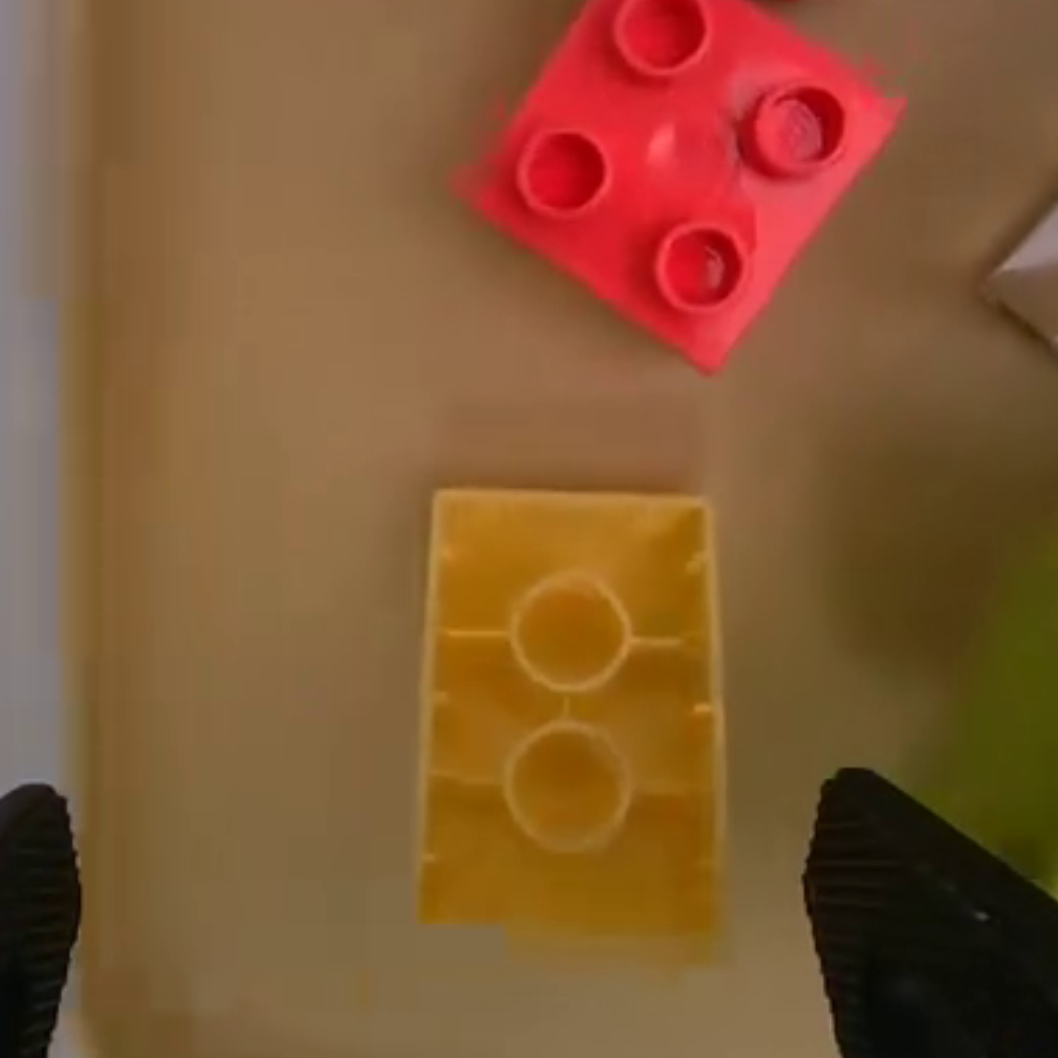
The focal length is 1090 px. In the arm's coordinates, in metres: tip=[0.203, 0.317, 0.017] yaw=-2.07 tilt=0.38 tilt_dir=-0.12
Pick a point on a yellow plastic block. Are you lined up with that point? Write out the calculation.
Yellow plastic block: at (570, 716)
Going straight down, the gripper lands at: (480, 726)
Offset right in the picture ≈ 0.010 m
Offset up in the picture ≈ 0.001 m
Picture right, in the arm's axes = (cos(yaw), sin(yaw)) = (cos(-2.07), sin(-2.07)) = (-0.479, -0.878)
Picture up, in the arm's axes = (-sin(yaw), cos(yaw)) = (0.878, -0.479)
Move = offset right × picture right + offset up × picture up = 0.010 × (-0.479, -0.878) + 0.001 × (0.878, -0.479) = (-0.004, -0.009) m
Target = tip + move = (0.203, 0.317) + (-0.004, -0.009) = (0.199, 0.308) m
Distance to move = √((-0.004)² + (-0.009)²) = 0.010 m
Lined up (within 0.02 m)? 0.010 < 0.02, so yes
